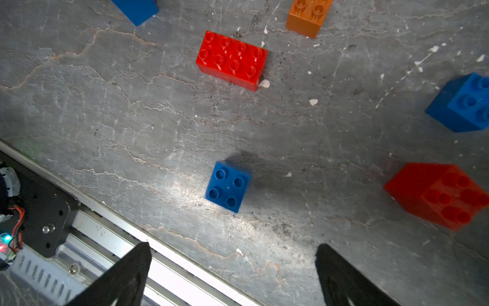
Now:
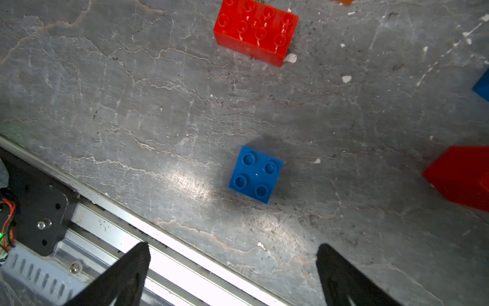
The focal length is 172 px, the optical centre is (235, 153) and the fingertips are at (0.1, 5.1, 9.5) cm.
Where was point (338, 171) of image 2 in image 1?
[308, 184]
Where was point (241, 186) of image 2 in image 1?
[214, 197]
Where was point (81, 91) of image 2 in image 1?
[84, 111]
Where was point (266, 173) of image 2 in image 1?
[236, 186]
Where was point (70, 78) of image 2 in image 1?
[76, 101]
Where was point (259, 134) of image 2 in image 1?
[237, 149]
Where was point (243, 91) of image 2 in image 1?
[223, 112]
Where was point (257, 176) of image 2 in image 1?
[228, 188]
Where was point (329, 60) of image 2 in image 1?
[298, 85]
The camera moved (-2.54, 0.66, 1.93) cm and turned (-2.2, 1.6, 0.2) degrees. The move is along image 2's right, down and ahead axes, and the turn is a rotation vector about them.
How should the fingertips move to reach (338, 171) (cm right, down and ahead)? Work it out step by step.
Same point in image 1: (308, 184)
Lens distortion: small
With the camera's turn undone = (308, 184) rotated by (2.2, -1.6, -0.2) degrees = (302, 177)
Shift in x = 302 − 338 = -36 px
Pixels from centre = 302 − 235 = 67 px
Depth = (focal length × move right − pixels from centre × move ahead) ÷ shift = (172 × (-2.54) − 67 × 1.93) ÷ (-36) = (-436.88 − 129.31) ÷ (-36) = -566.19 ÷ (-36) = 15.7 cm
Right of the camera = (x − centre x) × depth ÷ focal length = (338 − 235) × 15.7 ÷ 172 = 9.4 cm
Down from the camera = (y − centre y) × depth ÷ focal length = (171 − 153) × 15.7 ÷ 172 = 1.6 cm
Offset = (right, down, depth) − fingertips = (9.4, 1.6, 15.7) − (0.1, 5.1, 9.5) = (9.3, -3.5, 6.2) cm
Between the fingers? no
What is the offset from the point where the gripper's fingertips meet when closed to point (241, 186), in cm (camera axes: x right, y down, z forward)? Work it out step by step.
Same point in image 1: (214, 197)
Lens distortion: small
With the camera's turn undone = (214, 197) rotated by (2.2, -1.6, -0.2) degrees = (209, 190)
Shift in x = 209 − 241 = -32 px
Pixels from centre = 209 − 235 = -26 px
Depth = (focal length × move right − pixels from centre × move ahead) ÷ shift = (172 × (-2.54) − (-26) × 1.93) ÷ (-32) = (-436.88 − (-50.18)) ÷ (-32) = -386.7 ÷ (-32) = 12.1 cm
Right of the camera = (x − centre x) × depth ÷ focal length = (241 − 235) × 12.1 ÷ 172 = 0.4 cm
Down from the camera = (y − centre y) × depth ÷ focal length = (186 − 153) × 12.1 ÷ 172 = 2.3 cm
Offset = (right, down, depth) − fingertips = (0.4, 2.3, 12.1) − (0.1, 5.1, 9.5) = (0.3, -2.8, 2.6) cm
Between the fingers? no
